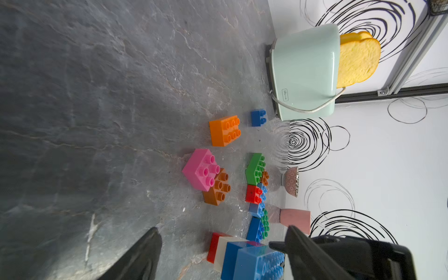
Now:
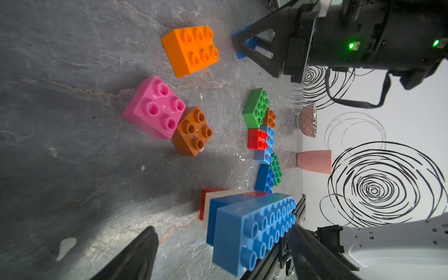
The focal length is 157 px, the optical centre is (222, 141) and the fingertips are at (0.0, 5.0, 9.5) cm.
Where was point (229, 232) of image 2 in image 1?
[246, 270]
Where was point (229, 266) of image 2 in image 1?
out of view
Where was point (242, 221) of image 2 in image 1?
[256, 261]
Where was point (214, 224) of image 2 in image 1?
[234, 263]
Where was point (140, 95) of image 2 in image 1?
[198, 161]
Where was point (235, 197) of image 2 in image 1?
[242, 243]
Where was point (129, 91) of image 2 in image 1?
[187, 155]
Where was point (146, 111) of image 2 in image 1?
[202, 173]
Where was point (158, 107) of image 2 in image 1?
[208, 171]
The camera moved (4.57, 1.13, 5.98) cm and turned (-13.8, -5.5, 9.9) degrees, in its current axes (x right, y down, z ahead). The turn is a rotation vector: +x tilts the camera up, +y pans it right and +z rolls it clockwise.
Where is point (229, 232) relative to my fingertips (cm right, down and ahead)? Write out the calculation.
In image 1: (246, 270)
Lens distortion: small
Corrected for the turn = (246, 270) rotated by (13.8, 5.5, -9.9) degrees = (273, 212)
Shift in x = 273 - 229 = 44 px
Pixels from centre = 273 - 222 = 51 px
Depth = (focal length * move right - pixels from centre * move ahead) / shift = (157 * 4.57 - 51 * 5.98) / 44 = (717.49 - 304.98) / 44 = 412.51 / 44 = 9.4 cm
Right of the camera ≈ 0.5 cm
Down from the camera ≈ 5.1 cm
From the fingertips = (right, down, depth) - fingertips = (0.5, 5.1, 9.4) - (0.0, 5.0, 9.5) = (0.5, 0.1, -0.1) cm
If I closed now, would that point be between the fingertips? yes
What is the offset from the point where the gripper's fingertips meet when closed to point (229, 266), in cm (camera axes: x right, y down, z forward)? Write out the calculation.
In image 1: out of view, so can't triangulate
Depth ≈ 9.1 cm
Right of the camera ≈ 0.4 cm
Down from the camera ≈ 6.8 cm
From the fingertips = (right, down, depth) - fingertips = (0.4, 6.8, 9.1) - (0.0, 5.0, 9.5) = (0.4, 1.8, -0.4) cm
If I closed now, would that point be between the fingertips? maybe
